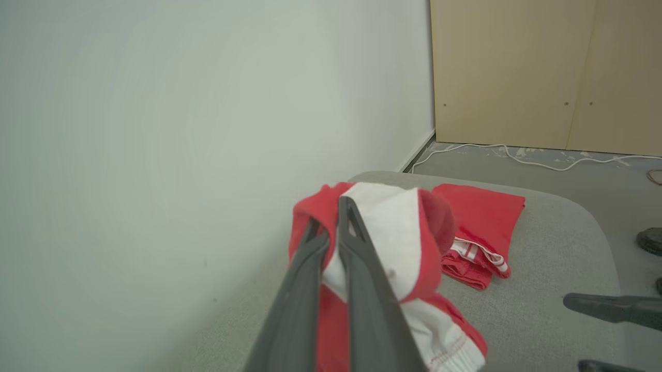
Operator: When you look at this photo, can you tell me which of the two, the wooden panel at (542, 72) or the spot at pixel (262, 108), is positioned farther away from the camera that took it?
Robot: the wooden panel at (542, 72)
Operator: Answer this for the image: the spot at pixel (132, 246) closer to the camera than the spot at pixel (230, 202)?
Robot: yes
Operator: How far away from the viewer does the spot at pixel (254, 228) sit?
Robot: 560 mm
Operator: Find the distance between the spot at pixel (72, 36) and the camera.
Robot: 308 mm
